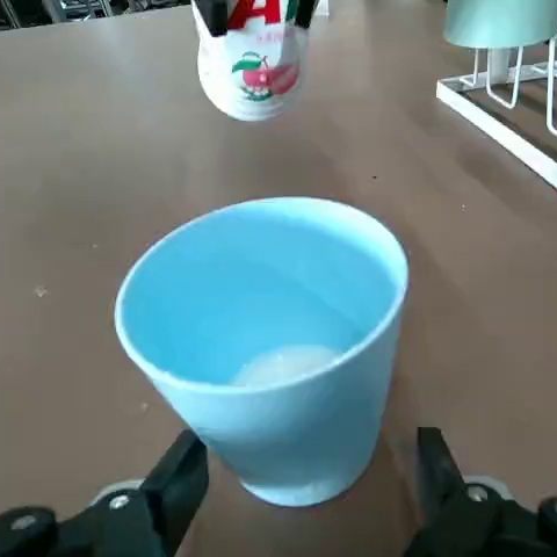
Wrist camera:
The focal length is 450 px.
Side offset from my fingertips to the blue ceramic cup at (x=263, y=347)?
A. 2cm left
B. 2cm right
A
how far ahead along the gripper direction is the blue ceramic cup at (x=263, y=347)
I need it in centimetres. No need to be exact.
2cm
